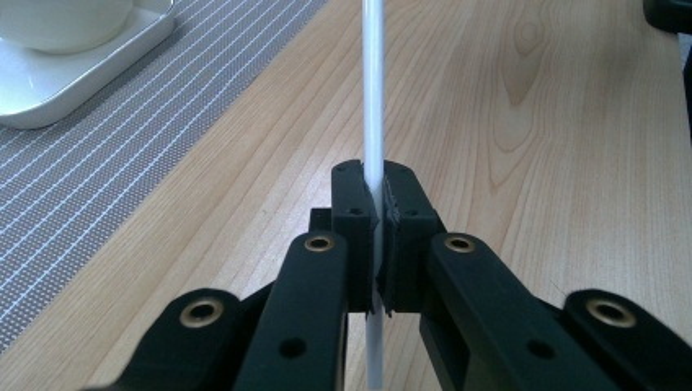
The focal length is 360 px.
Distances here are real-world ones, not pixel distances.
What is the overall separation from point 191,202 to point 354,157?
0.092m

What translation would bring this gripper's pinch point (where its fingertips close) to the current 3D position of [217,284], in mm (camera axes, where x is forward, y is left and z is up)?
(52, 69, -39)

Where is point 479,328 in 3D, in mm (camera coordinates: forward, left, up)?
(55, -21, -21)

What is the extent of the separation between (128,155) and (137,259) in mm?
70

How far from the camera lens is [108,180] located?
195 millimetres

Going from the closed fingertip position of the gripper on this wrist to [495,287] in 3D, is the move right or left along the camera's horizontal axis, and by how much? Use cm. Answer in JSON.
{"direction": "right", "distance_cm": 1.7}

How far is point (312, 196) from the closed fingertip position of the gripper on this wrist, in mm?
82

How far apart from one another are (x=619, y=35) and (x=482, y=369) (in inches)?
12.50

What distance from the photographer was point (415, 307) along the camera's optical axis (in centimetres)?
8.4

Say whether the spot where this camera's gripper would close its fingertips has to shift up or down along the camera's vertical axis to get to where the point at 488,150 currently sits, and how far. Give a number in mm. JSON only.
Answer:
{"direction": "up", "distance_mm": 28}

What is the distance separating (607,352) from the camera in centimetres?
5.2

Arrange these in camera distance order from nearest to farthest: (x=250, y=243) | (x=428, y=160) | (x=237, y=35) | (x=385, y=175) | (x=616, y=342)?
(x=616, y=342), (x=385, y=175), (x=250, y=243), (x=428, y=160), (x=237, y=35)

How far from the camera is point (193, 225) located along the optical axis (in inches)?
7.08

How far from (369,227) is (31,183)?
21.2 centimetres

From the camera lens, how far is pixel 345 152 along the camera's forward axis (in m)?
0.205

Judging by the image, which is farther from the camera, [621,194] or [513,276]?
[621,194]

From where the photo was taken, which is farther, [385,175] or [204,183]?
[204,183]

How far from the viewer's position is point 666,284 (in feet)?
0.528

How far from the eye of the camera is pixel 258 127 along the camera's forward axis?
8.51 inches

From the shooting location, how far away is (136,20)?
0.273m

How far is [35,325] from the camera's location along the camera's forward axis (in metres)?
0.153

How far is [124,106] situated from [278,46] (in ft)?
0.368

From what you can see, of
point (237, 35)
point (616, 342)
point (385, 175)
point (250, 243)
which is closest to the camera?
point (616, 342)

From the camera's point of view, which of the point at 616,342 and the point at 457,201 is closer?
the point at 616,342

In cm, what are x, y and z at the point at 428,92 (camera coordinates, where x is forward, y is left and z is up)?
(23.3, -5.4, 6.9)

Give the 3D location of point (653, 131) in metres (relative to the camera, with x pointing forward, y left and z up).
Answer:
(0.212, -0.185, 0.039)

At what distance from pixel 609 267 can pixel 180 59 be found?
0.290 m
